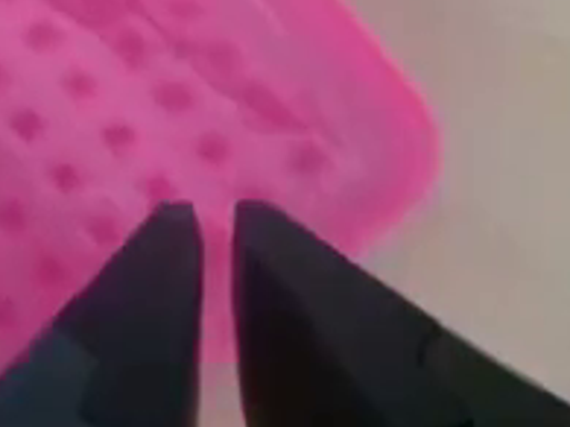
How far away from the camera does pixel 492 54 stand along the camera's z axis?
0.250 m

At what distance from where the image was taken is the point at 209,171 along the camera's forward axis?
0.241m

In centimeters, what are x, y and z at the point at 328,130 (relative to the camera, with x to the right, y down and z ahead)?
(1.0, -2.1, 24.4)

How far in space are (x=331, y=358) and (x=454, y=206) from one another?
176 millimetres

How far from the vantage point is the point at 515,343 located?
0.799ft

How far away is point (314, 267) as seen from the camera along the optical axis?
89mm

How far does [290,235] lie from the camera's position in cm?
9.7

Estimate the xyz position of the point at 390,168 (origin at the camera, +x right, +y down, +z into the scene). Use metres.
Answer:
(0.025, -0.012, 0.244)

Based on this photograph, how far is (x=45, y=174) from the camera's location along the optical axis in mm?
238

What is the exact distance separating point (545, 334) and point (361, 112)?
0.223 ft

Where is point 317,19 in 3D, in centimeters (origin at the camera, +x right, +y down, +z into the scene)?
(0.8, -5.0, 24.6)

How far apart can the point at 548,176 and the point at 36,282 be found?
12.9 cm

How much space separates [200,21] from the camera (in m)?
0.244

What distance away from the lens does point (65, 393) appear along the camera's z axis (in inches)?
2.51

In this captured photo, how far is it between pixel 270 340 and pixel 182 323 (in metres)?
0.016

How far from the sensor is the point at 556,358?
9.61 inches

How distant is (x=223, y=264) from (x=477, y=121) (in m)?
0.073
